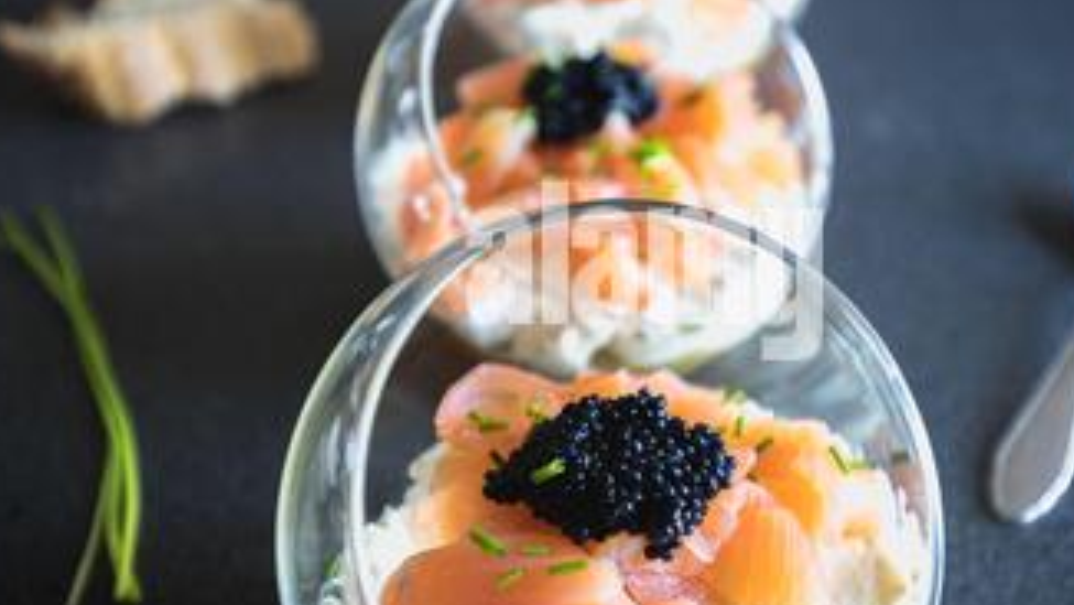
camera range to the green chive sprig at (107,401): 18.4 inches
spatial distance the green chive sprig at (107,401) to the crusty bread slice at (170,34): 4.0 inches
